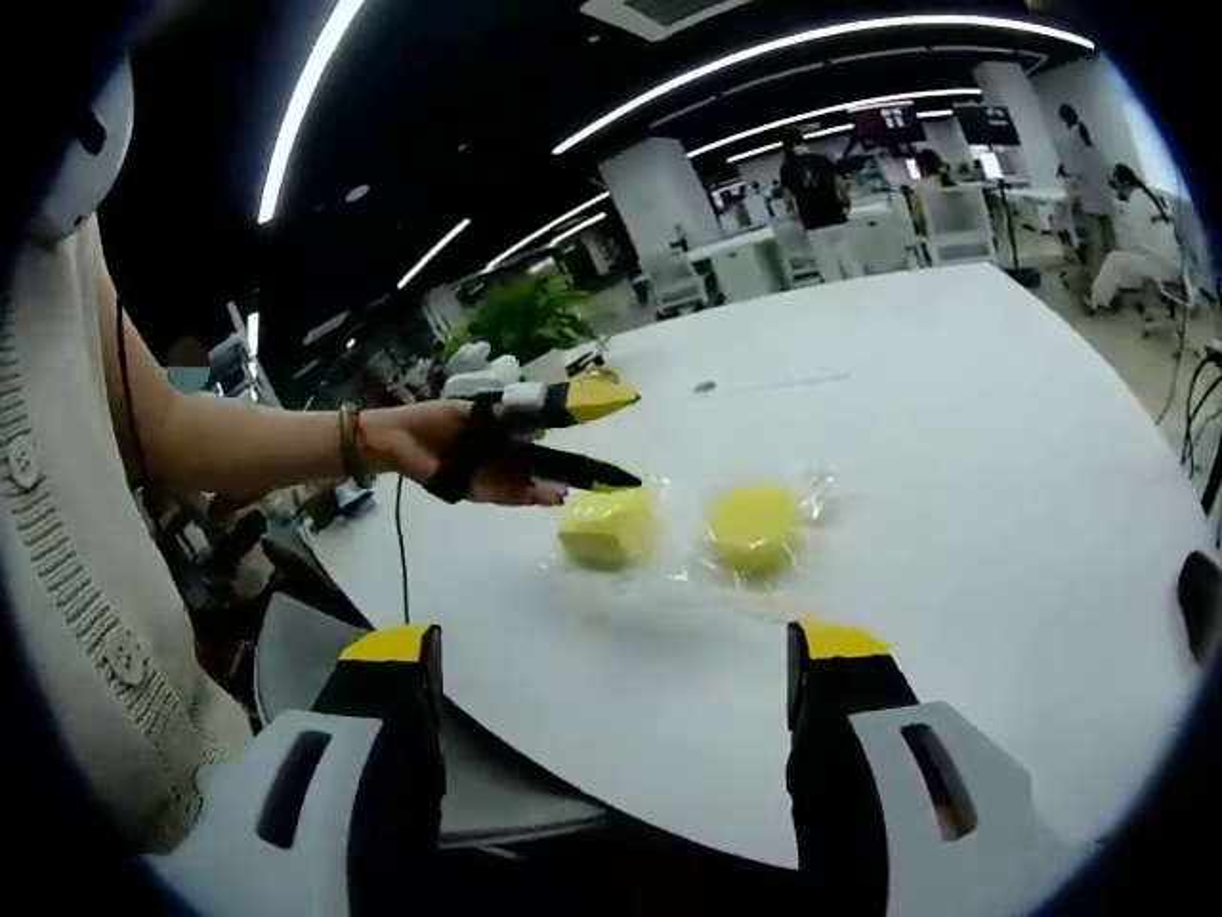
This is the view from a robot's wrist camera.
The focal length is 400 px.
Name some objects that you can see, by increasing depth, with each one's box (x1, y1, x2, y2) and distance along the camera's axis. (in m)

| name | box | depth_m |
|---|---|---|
| yellow wrapped block | [708, 483, 800, 577] | 0.312 |
| yellow wrapped block | [559, 487, 657, 569] | 0.405 |
| green potted plant | [443, 275, 594, 363] | 0.884 |
| white office chair | [771, 218, 823, 288] | 2.648 |
| white office chair | [642, 252, 708, 319] | 3.395 |

